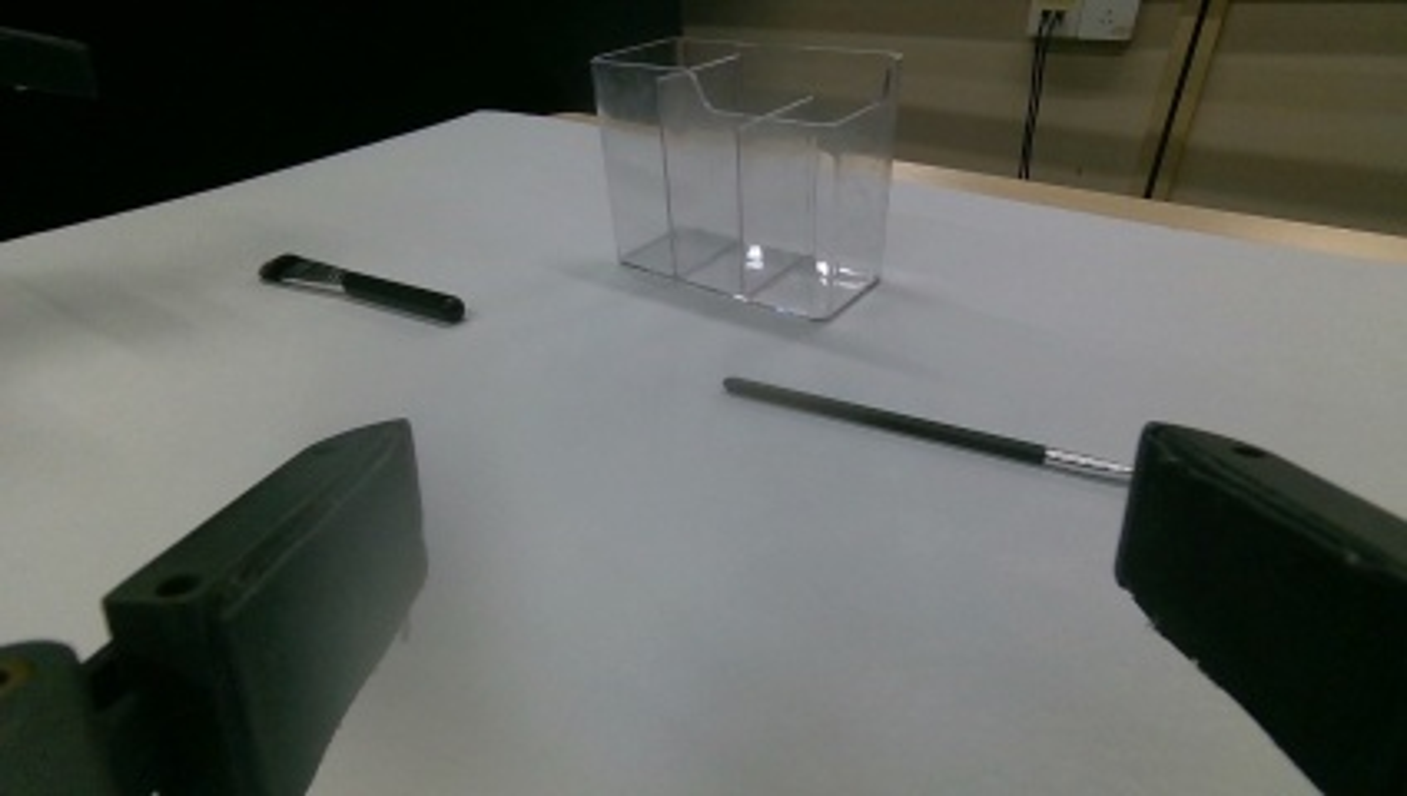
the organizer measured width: 0.13 metres.
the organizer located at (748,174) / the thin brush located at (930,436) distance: 0.13 metres.
